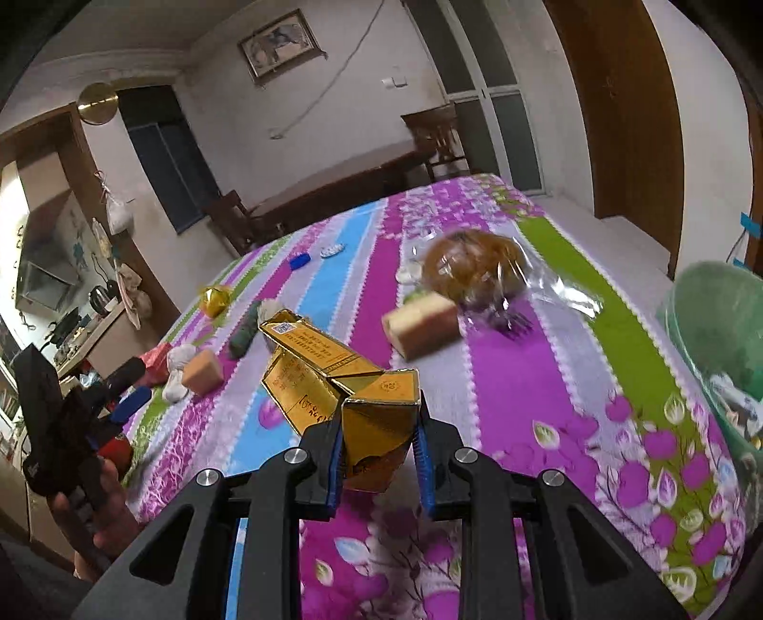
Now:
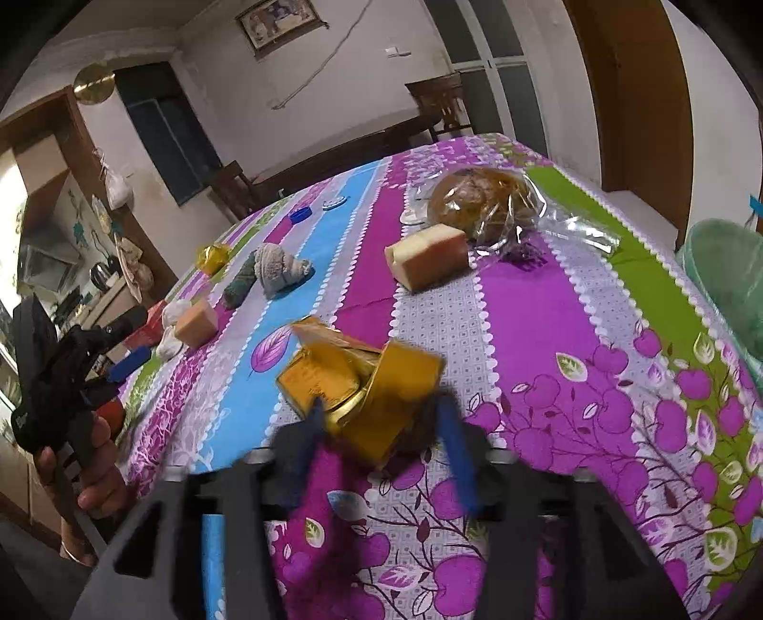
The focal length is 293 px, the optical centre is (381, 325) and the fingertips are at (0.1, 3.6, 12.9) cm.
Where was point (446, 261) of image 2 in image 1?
[437, 331]
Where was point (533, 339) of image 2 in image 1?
[514, 408]
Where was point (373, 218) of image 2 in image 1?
[370, 273]
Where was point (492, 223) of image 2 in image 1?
[482, 293]
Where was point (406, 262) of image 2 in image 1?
[401, 334]
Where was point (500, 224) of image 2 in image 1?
[489, 293]
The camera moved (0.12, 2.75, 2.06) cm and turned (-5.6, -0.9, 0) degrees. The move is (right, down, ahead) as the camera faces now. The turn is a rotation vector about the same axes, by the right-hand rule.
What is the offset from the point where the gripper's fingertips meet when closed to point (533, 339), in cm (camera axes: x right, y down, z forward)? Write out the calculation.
In image 1: (514, 408)
Lens distortion: too large to triangulate
Depth ≈ 14.2 cm
Right of the camera ≈ 8.2 cm
Down from the camera ≈ 0.8 cm
Offset = (right, down, depth) − fingertips = (8.2, 0.8, 14.2) − (0.1, 3.6, 12.9) = (8.1, -2.8, 1.3) cm
If I closed now, would that point be between the fingertips? no
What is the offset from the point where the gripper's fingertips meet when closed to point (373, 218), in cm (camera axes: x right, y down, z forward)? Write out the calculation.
In image 1: (370, 273)
Lens distortion: too large to triangulate
Depth ≈ 32.9 cm
Right of the camera ≈ -0.9 cm
Down from the camera ≈ -12.6 cm
Offset = (right, down, depth) − fingertips = (-0.9, -12.6, 32.9) − (0.1, 3.6, 12.9) = (-1.0, -16.2, 20.0) cm
If I closed now, would that point be between the fingertips? no
